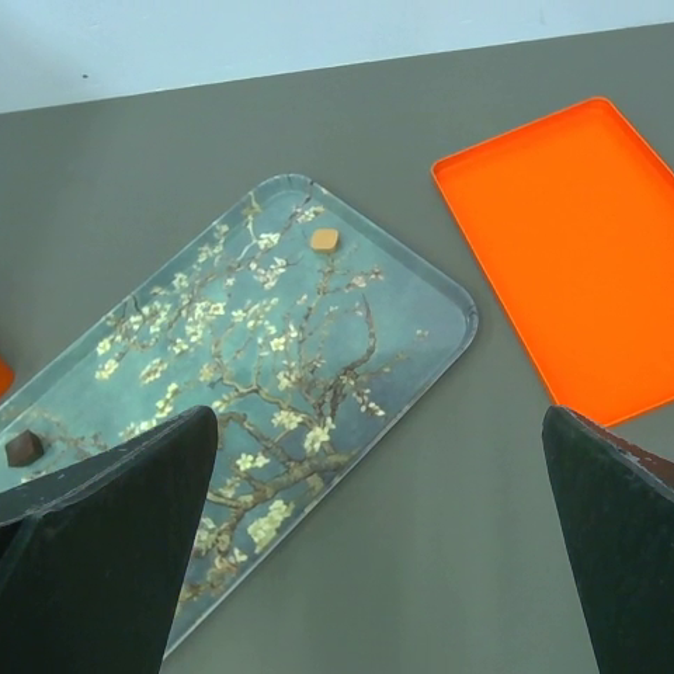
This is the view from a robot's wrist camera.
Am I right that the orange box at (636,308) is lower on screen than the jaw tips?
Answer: no
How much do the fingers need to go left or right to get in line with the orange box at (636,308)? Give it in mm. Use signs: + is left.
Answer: -218
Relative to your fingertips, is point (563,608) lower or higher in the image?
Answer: lower
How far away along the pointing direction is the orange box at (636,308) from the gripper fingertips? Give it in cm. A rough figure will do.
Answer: 25
